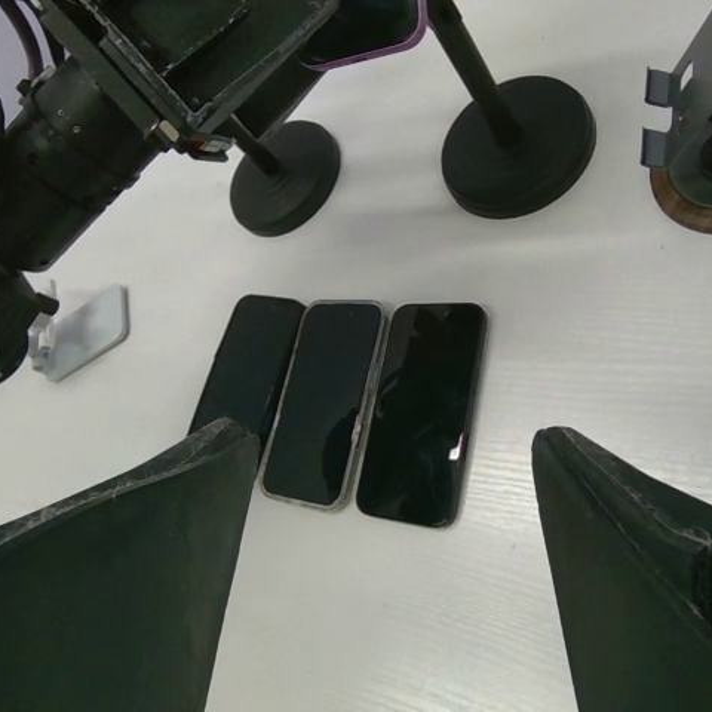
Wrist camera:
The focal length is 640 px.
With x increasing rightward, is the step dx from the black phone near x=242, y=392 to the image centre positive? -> yes
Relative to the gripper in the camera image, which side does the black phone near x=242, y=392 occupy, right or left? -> left
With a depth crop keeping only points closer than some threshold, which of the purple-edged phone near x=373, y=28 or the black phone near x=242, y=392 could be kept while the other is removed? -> the purple-edged phone
